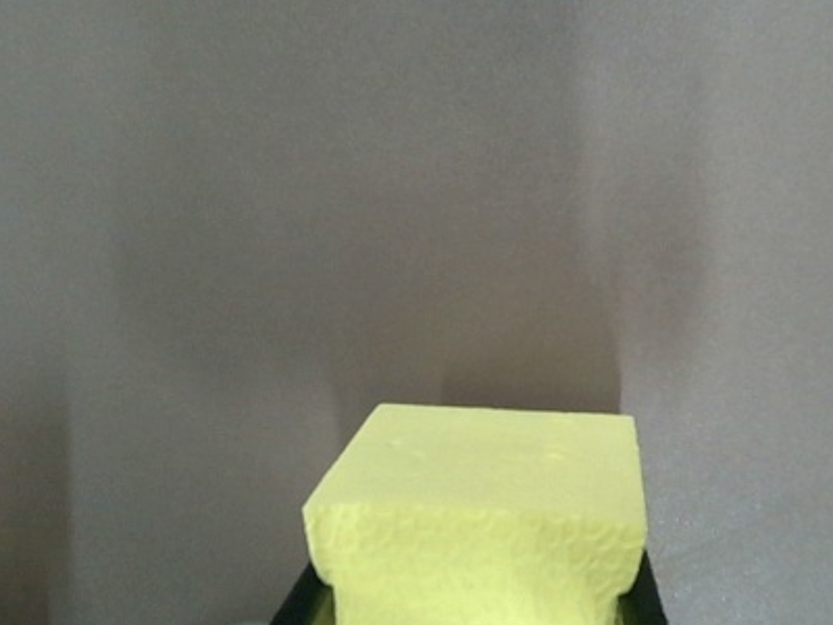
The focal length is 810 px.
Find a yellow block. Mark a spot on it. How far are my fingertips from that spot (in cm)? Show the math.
Where the fingertips would meet: pixel (480, 618), depth ≈ 16.4 cm
Yellow block: pixel (475, 534), depth ≈ 13.3 cm
Forward = object depth - fingertip depth = 13.3 - 16.4 = -3.1 cm
Right of the fingertips ≈ 0.1 cm
Down from the fingertips ≈ -2.6 cm
Total distance = √(forward² + right² + down²) = √((-3.1)² + 0.1² + (-2.6)²) = 4.0 cm
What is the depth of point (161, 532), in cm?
21.3
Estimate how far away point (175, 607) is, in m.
0.216
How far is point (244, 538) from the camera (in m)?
0.213
